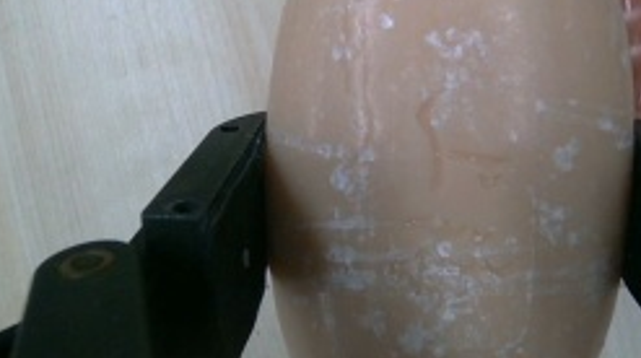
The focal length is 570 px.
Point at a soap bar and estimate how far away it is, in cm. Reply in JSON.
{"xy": [450, 118], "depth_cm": 7.0}
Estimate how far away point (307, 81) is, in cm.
7.6
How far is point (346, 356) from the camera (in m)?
0.076
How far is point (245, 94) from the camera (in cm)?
17.2
